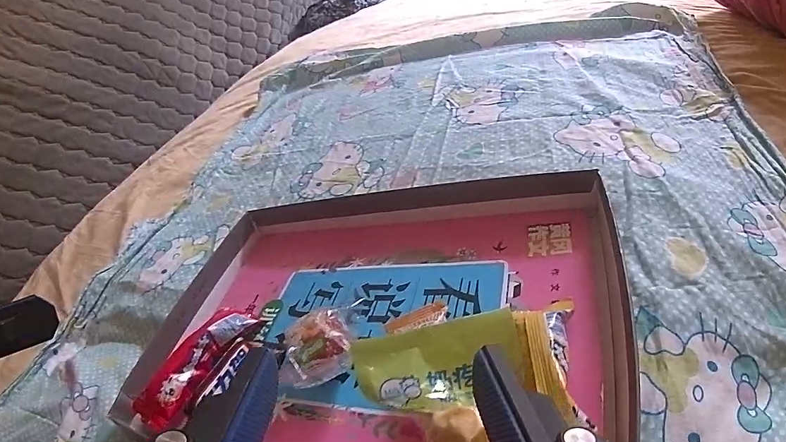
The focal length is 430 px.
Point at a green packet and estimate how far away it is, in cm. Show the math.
Position in the image: (420, 368)
Edge pixels: (358, 385), (521, 349)
Size in the image = √((521 − 358)² + (385 − 349)²) = 167 px
Physical size ≈ 7.8 cm
Distance from the camera = focal length × physical size ÷ size in the image = 430 × 7.8 ÷ 167 = 20.1 cm
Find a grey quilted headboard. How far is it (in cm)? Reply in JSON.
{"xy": [114, 27], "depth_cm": 67.4}
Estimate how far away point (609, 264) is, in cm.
22.5
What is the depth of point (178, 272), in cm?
38.6
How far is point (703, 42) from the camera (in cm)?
40.2
